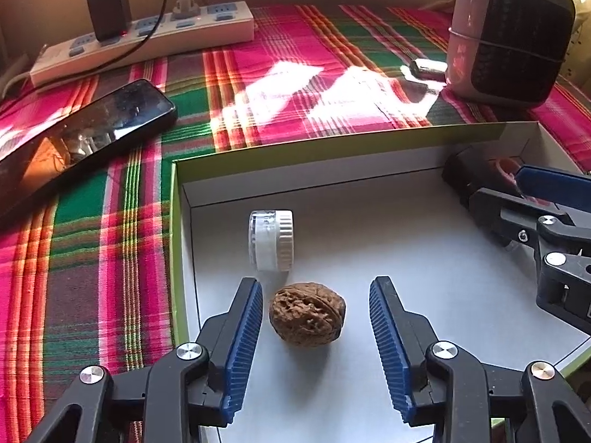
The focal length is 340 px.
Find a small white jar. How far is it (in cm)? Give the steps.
Position in the image: (270, 227)
Edge pixels: (271, 210), (271, 271)
Span in pixels = 271 - 210 = 61 px
True span ≈ 2.6 cm
Depth = focal length × true span / span in pixels = 340 × 2.6 / 61 = 14.5 cm
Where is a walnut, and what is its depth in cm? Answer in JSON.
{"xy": [307, 313], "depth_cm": 11.9}
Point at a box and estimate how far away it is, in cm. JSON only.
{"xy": [315, 429], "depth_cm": 11.0}
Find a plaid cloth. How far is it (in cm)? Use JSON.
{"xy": [52, 296], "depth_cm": 13.4}
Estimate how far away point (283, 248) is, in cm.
13.8
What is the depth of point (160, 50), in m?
0.29
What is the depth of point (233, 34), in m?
0.30
